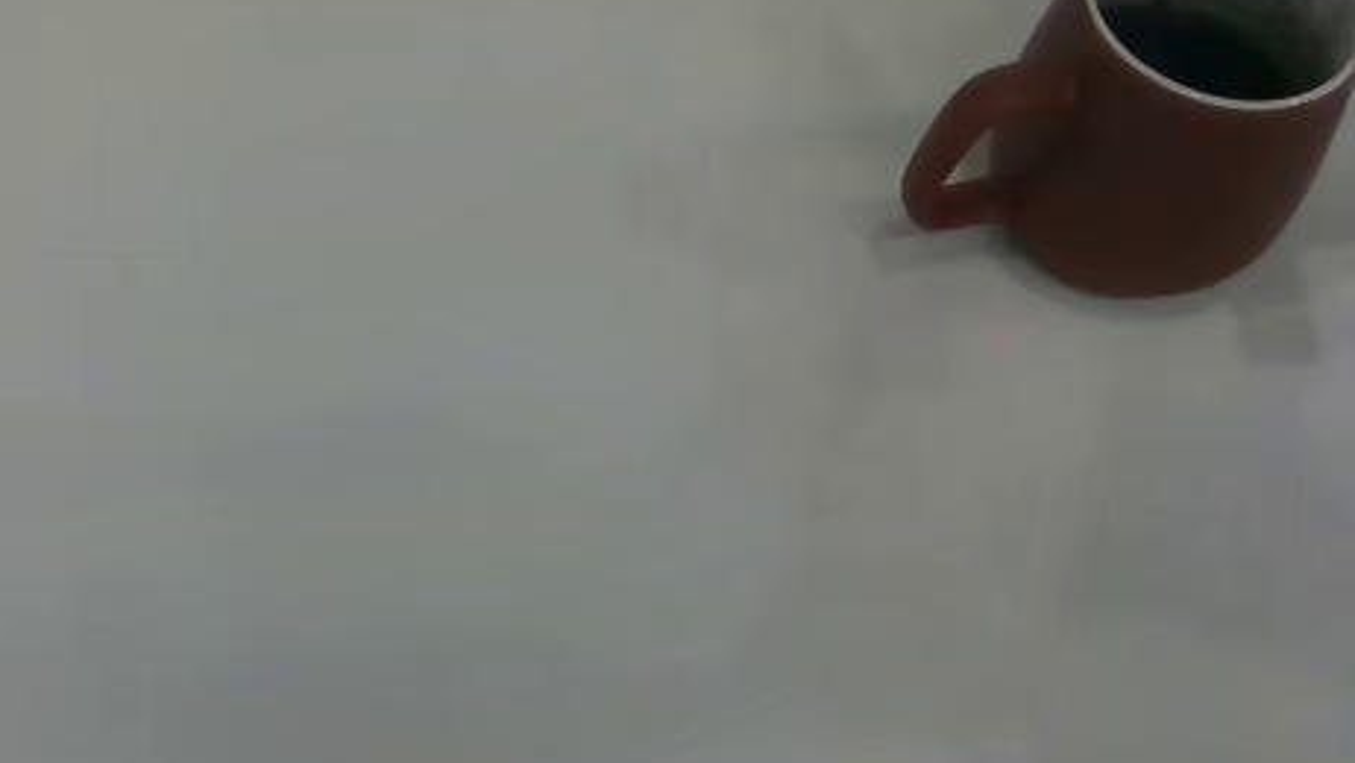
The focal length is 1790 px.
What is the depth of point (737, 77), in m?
0.61
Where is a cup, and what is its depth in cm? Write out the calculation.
Position in the image: (1180, 133)
Endpoints: (1048, 13), (1279, 230)
Apparent size = √((1279 - 1048)² + (230 - 13)²) = 317 px
Physical size ≈ 9.7 cm
Depth = focal length · physical size / apparent size = 1790 · 9.7 / 317 = 54.8 cm
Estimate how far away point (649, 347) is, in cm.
56.5
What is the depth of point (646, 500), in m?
0.54
